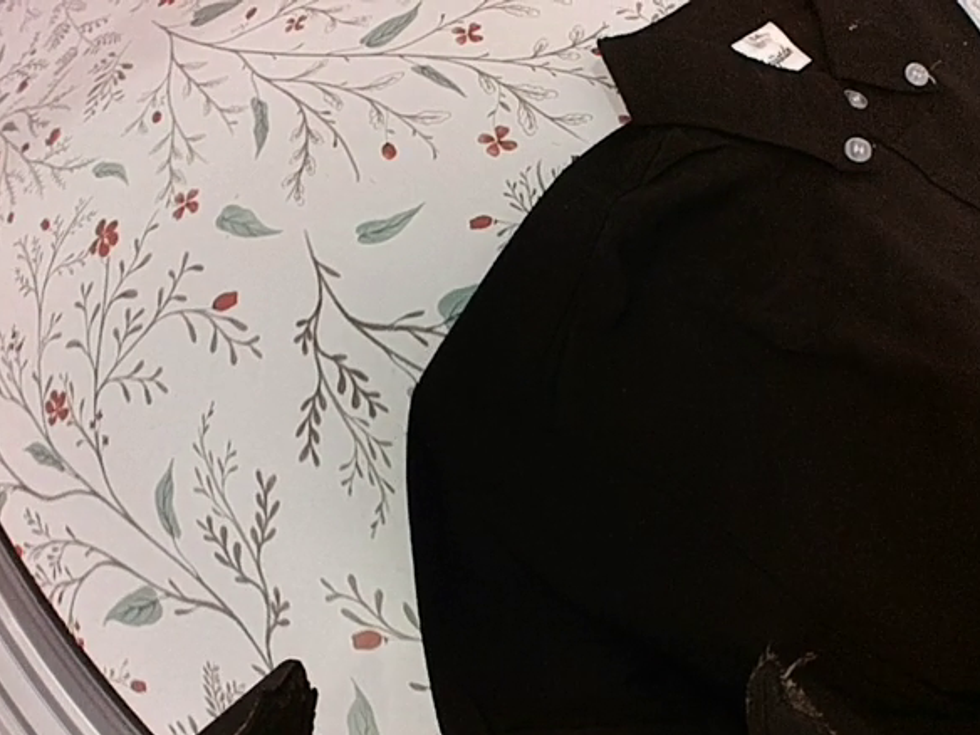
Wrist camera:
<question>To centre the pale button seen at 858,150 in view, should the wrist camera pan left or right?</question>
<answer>right</answer>
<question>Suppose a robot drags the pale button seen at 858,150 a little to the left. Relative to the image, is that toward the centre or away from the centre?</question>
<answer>toward the centre</answer>
